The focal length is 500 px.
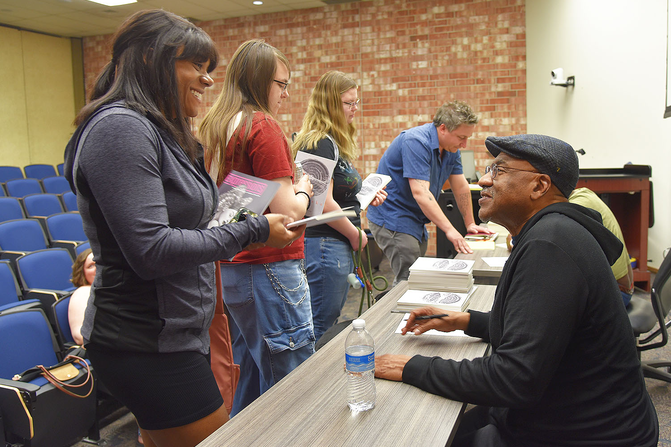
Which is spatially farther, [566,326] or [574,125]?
[574,125]

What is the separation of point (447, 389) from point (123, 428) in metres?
2.07

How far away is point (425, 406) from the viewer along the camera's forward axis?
114 cm

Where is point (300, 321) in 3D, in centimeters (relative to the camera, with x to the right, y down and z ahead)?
(-12, 32, 166)

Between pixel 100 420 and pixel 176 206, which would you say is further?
pixel 100 420

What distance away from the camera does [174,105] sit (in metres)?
1.17

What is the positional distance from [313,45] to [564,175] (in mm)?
6675

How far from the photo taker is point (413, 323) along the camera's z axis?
5.05ft

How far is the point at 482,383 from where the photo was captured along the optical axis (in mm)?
1114

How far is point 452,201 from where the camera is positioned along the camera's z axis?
4.82 m

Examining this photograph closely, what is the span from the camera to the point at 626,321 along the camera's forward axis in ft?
3.64

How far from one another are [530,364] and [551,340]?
0.22ft

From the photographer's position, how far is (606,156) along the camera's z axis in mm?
5105

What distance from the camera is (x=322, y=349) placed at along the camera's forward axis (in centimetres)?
149

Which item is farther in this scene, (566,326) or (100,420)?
(100,420)

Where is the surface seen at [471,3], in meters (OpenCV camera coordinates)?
(1.78, -2.88, 6.53)

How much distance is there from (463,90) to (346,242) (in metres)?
5.03

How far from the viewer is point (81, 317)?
2.61 meters

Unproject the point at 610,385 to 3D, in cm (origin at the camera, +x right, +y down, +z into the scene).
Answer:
(59, 35, 108)

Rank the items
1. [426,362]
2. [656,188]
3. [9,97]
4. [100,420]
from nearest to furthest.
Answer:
1. [426,362]
2. [100,420]
3. [656,188]
4. [9,97]

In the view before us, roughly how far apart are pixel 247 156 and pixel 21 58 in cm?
956

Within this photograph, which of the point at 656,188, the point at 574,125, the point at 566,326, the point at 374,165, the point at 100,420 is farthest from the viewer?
the point at 374,165

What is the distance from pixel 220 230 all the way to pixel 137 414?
0.45 meters
